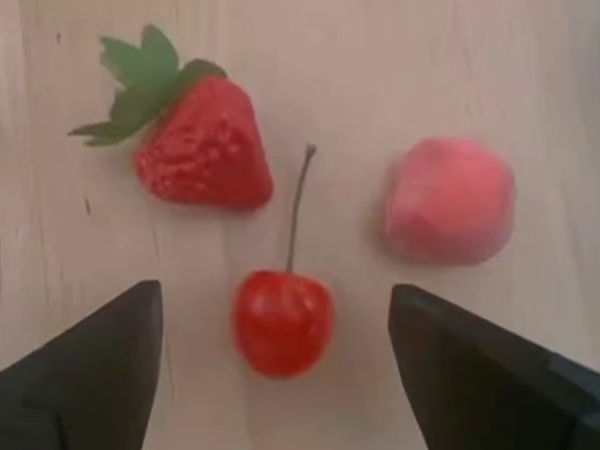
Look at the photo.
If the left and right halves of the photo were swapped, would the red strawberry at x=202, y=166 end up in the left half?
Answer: no
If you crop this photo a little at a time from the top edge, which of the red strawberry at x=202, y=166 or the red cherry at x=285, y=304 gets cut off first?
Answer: the red strawberry
